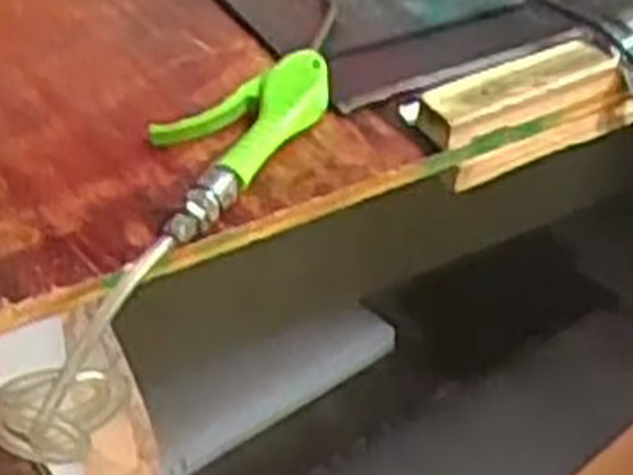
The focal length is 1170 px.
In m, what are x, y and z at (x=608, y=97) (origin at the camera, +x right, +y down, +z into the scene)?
(0.183, -0.087, 0.745)

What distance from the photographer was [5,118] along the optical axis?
71.0cm

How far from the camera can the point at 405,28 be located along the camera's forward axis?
30.83 inches

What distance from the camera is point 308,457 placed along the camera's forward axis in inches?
65.51

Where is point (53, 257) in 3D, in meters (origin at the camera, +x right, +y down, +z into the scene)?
(-0.139, 0.011, 0.612)

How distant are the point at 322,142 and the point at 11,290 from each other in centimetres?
21.0

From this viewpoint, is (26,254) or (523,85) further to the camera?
(523,85)

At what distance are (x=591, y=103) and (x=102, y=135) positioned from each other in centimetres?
30.3

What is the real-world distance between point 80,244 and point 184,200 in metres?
0.060

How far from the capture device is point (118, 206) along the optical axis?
0.647m

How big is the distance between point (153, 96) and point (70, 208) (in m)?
0.115

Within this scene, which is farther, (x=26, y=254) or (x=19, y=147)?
(x=19, y=147)

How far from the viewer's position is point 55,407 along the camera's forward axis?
61.9 cm

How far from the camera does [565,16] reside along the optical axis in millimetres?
775

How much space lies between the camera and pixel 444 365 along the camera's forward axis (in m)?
1.850

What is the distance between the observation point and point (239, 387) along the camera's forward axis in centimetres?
182.6

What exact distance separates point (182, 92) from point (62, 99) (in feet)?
0.245

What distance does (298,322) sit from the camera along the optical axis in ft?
5.832

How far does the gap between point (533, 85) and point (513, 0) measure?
9.8 centimetres

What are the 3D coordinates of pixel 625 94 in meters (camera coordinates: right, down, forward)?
(0.195, -0.090, 0.753)
